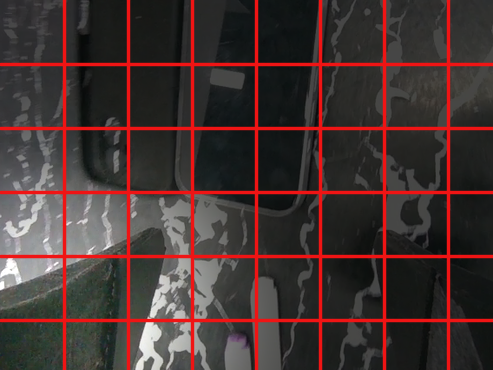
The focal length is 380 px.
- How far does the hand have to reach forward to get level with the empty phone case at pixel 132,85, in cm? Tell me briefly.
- About 10.2 cm, forward only.
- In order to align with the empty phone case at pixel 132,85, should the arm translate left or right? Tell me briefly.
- Left!
